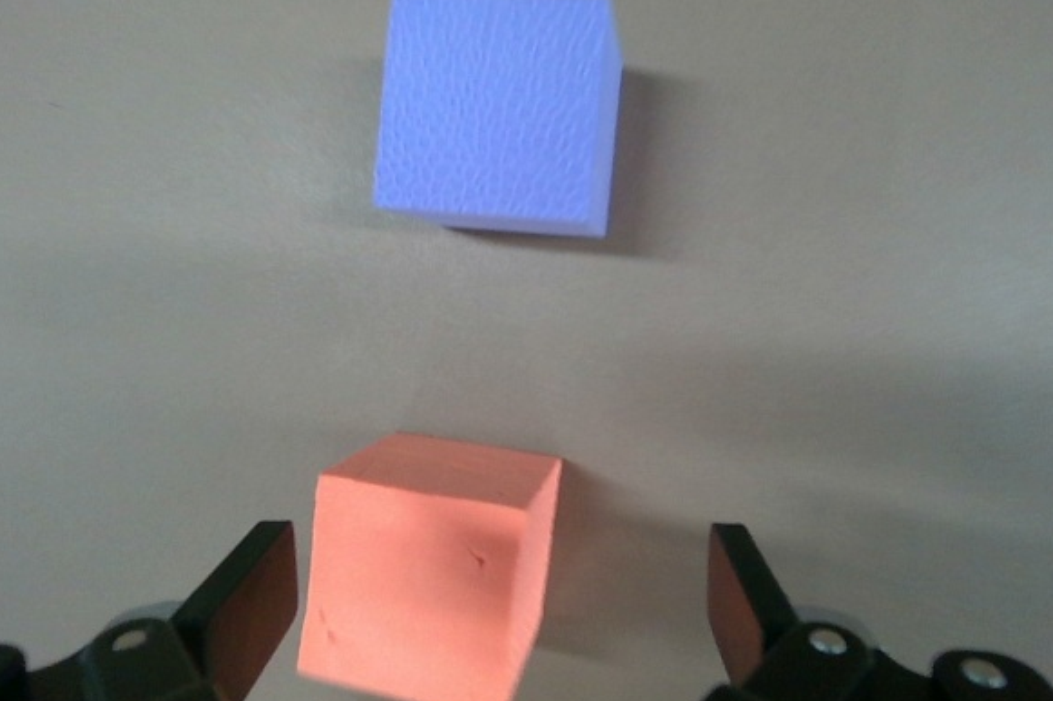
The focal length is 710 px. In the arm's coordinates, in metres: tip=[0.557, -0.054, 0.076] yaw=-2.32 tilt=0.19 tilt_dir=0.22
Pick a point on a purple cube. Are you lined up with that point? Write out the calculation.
Purple cube: pixel (497, 107)
Spot straight below the gripper: (520, 533)
Offset right in the picture ~ -0.005 m
Offset up in the picture ~ 0.114 m
Picture right, in the arm's axes = (cos(yaw), sin(yaw)) = (cos(-2.32), sin(-2.32)) = (-0.681, -0.732)
Picture up, in the arm's axes = (-sin(yaw), cos(yaw)) = (0.732, -0.681)
Move = offset right * picture right + offset up * picture up = -0.005 * (-0.681, -0.732) + 0.114 * (0.732, -0.681) = (0.087, -0.074) m
Goal = tip + move = (0.557, -0.054) + (0.087, -0.074) = (0.644, -0.128) m
Length of the move = sqrt(0.087**2 + (-0.074)**2) = 0.114 m
Lined up (within 0.02 m)? 0.114 >= 0.02, so no
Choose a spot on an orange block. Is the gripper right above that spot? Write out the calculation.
Orange block: pixel (437, 573)
Spot straight below the gripper: (520, 533)
Offset right in the picture ~ -0.024 m
Offset up in the picture ~ -0.011 m
Picture right, in the arm's axes = (cos(yaw), sin(yaw)) = (cos(-2.32), sin(-2.32)) = (-0.681, -0.732)
Picture up, in the arm's axes = (-sin(yaw), cos(yaw)) = (0.732, -0.681)
Move = offset right * picture right + offset up * picture up = -0.024 * (-0.681, -0.732) + (-0.011) * (0.732, -0.681) = (0.008, 0.025) m
Goal = tip + move = (0.557, -0.054) + (0.008, 0.025) = (0.565, -0.029) m
Length of the move = sqrt(0.008**2 + 0.025**2) = 0.026 m
Lined up (within 0.02 m)? 0.026 >= 0.02, so no
